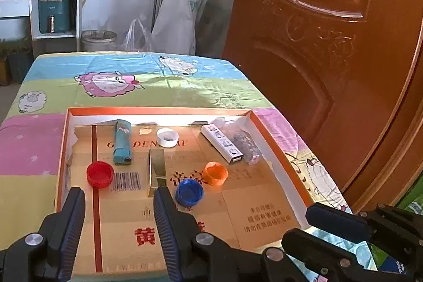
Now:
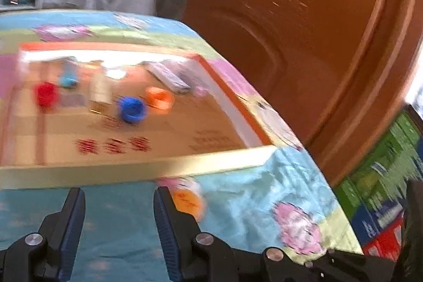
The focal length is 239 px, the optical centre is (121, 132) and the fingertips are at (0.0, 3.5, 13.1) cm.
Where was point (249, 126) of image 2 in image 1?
[298, 194]
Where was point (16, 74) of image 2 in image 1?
[65, 146]
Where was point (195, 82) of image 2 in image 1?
[248, 145]
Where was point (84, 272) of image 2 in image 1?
out of view
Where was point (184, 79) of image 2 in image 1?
[237, 143]
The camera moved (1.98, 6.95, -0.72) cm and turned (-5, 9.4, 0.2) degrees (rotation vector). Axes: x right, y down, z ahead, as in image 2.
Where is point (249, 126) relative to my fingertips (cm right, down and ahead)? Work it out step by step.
Same point in image 1: (298, 194)
Lens distortion: too large to triangulate
Depth ≈ 28.7 cm
Right of the camera ≈ 17.1 cm
Down from the camera ≈ -0.7 cm
Offset = (right, down, depth) − fingertips = (17.1, -0.7, 28.7) − (0.0, 3.5, 13.1) = (17.1, -4.2, 15.6) cm
Between the fingers? no
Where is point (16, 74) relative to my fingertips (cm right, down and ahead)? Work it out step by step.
Same point in image 1: (65, 146)
Lens distortion: too large to triangulate
Depth ≈ 28.0 cm
Right of the camera ≈ -13.5 cm
Down from the camera ≈ -7.4 cm
Offset = (right, down, depth) − fingertips = (-13.5, -7.4, 28.0) − (0.0, 3.5, 13.1) = (-13.5, -10.9, 14.9) cm
Between the fingers? no
